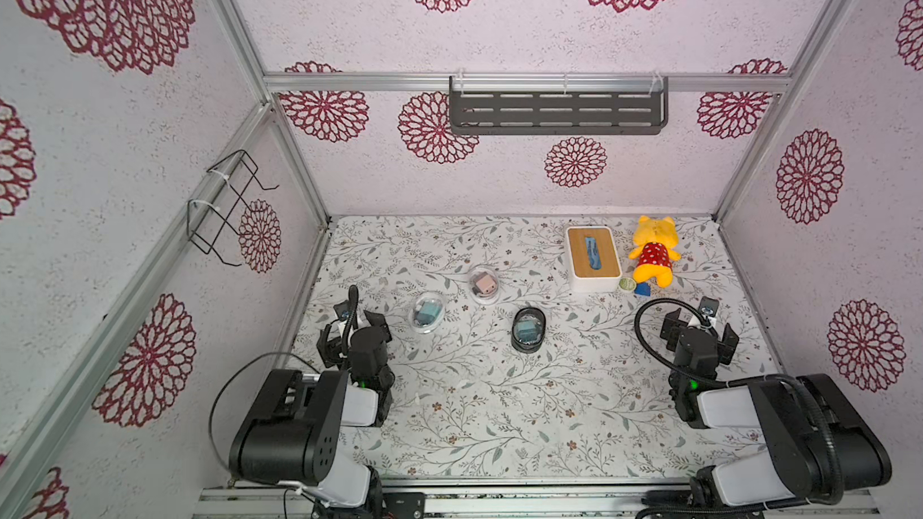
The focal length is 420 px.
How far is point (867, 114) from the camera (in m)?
0.78
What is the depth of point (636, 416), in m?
0.87
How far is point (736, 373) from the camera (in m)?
0.94
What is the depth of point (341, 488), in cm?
57.6
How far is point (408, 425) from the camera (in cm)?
85.9
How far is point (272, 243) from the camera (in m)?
1.03
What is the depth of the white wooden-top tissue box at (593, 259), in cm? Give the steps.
Endpoints: (566, 259), (620, 259)
Actual size ≈ 13.9 cm
Apparent size = 620 − 566 = 54 px
Distance from the camera = focal length × actual size / apparent size = 420 × 13.9 / 54 = 108.1 cm
